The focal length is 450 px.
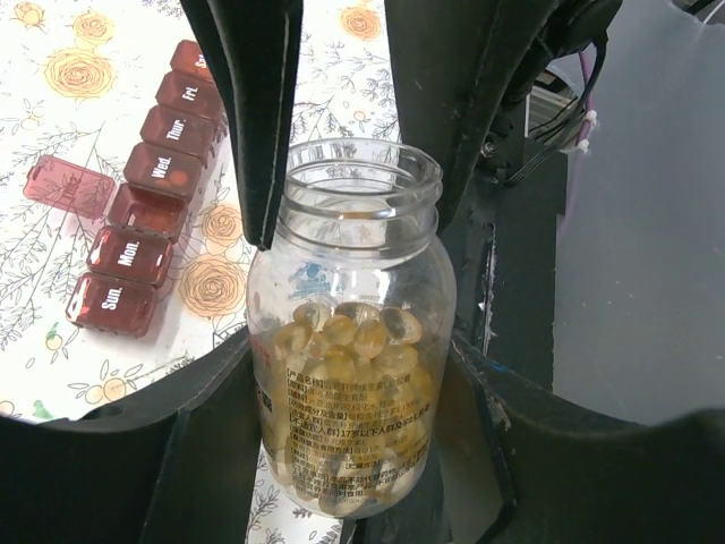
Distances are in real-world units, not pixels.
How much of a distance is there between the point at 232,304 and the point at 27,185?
12.4 cm

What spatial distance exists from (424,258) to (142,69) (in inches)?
11.81

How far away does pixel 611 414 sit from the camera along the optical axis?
0.318m

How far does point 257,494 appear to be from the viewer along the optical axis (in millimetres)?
241

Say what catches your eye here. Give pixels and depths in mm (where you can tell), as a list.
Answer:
- clear open pill bottle (351, 329)
- containers (147, 193): 256 mm

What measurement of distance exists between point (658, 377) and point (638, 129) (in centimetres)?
24.2

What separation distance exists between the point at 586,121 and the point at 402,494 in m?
0.402

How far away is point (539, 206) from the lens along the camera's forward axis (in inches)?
14.18

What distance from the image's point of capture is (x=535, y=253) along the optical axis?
344 mm

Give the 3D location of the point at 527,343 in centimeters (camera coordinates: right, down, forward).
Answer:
(12.4, 4.8, 31.6)

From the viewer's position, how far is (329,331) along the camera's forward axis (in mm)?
92

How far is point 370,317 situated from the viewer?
3.63 inches

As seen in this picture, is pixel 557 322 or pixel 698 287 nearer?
pixel 557 322

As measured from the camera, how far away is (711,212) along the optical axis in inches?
16.45

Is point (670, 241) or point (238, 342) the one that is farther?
point (670, 241)

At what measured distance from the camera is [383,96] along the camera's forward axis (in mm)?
355

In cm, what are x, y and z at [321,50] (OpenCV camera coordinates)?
(-2.6, -18.1, 35.4)
